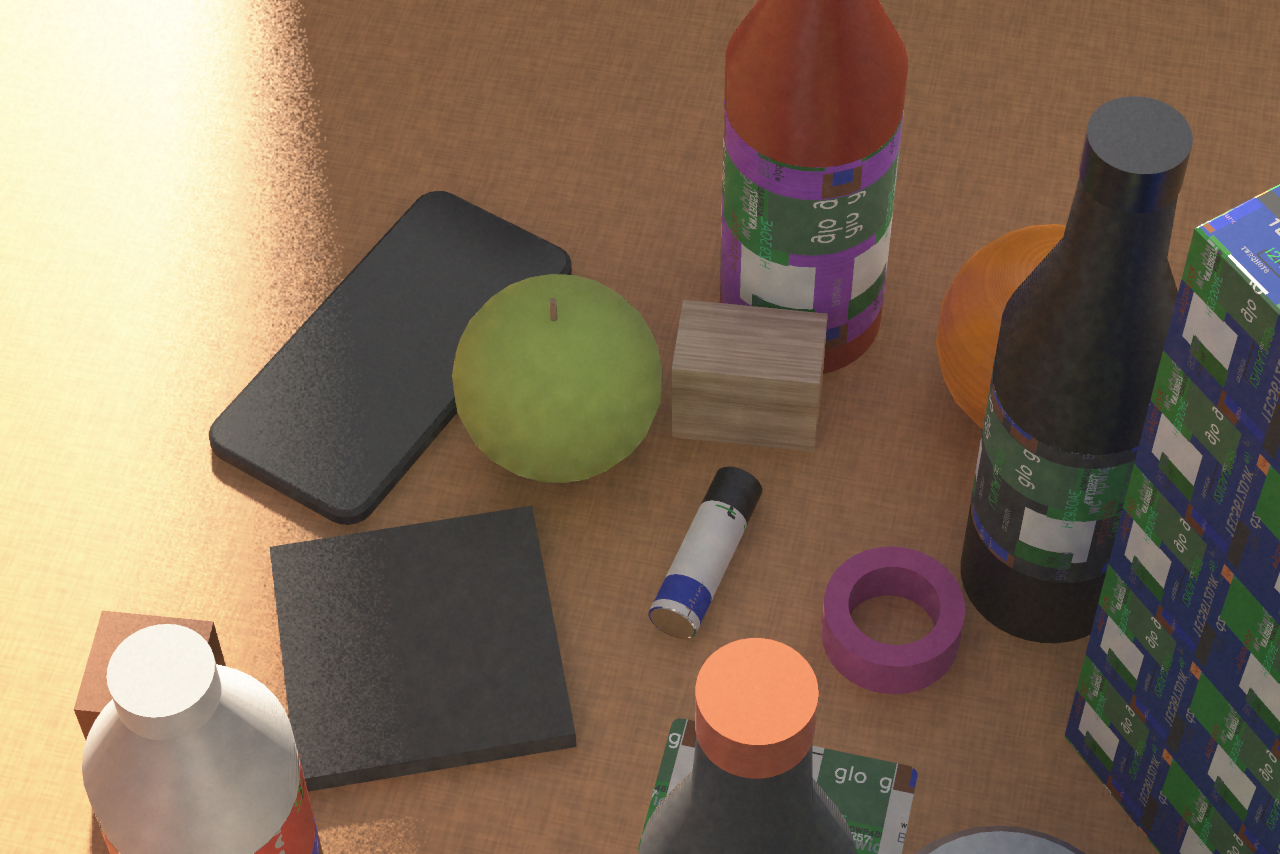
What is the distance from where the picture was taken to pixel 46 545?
3.025 feet

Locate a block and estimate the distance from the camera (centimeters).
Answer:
(748,375), 91.1 centimeters

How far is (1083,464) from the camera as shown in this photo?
0.804 m

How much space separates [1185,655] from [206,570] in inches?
13.98

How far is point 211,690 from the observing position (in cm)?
70.5

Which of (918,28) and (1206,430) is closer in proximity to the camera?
(1206,430)

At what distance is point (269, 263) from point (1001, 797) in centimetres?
35.7

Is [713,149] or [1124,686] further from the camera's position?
[713,149]

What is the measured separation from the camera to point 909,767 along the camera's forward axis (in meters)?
0.864

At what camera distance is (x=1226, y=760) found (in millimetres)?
771

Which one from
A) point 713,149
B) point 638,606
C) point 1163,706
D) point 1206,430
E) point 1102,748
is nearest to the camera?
point 1206,430

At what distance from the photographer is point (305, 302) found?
3.238 ft

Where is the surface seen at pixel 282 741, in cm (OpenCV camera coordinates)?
(-10.5, 9.2, 74.2)

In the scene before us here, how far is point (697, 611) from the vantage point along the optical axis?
886 mm

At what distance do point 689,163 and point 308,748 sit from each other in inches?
11.93

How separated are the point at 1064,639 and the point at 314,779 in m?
0.265

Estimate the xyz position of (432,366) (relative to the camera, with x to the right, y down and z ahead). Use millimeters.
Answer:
(-78, -23, 958)

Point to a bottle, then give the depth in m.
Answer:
[193,756], 0.715 m

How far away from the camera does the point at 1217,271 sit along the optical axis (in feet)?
2.140
